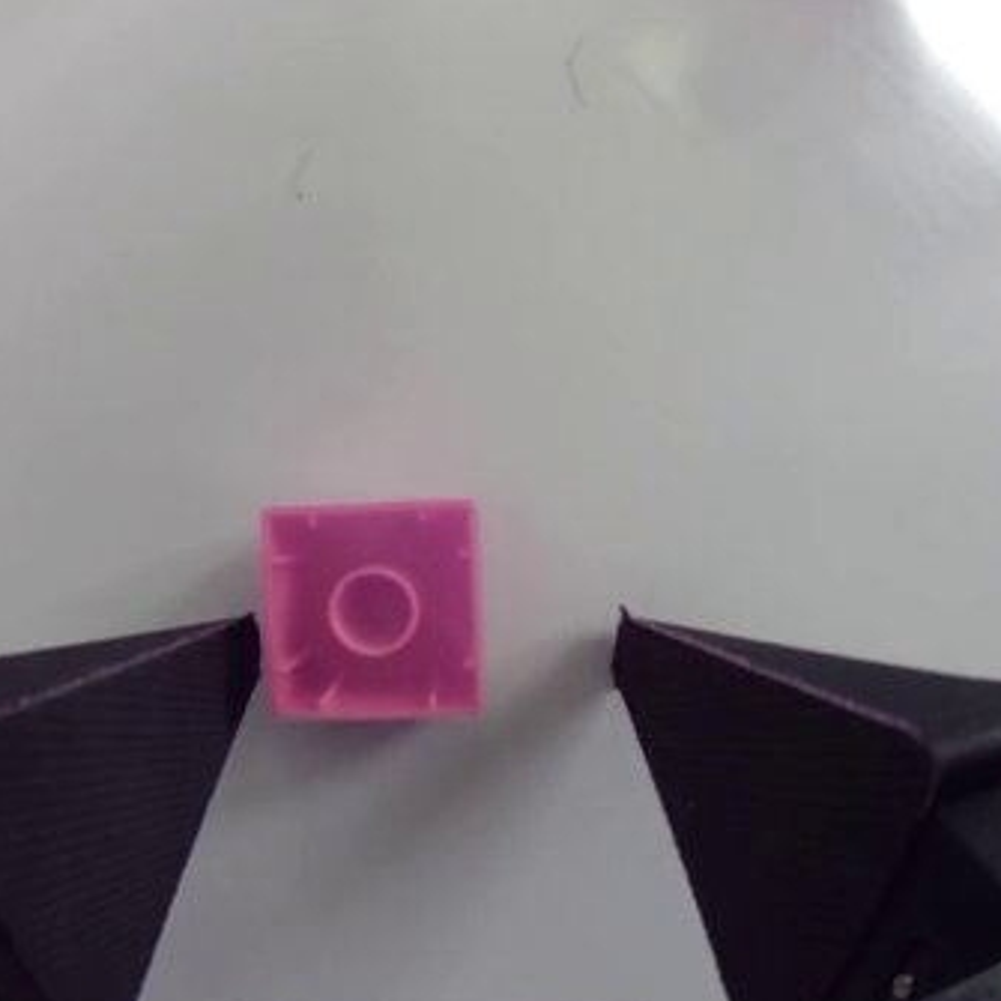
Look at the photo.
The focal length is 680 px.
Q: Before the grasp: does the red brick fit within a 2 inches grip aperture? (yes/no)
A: yes
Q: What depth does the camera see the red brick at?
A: 3.8 inches
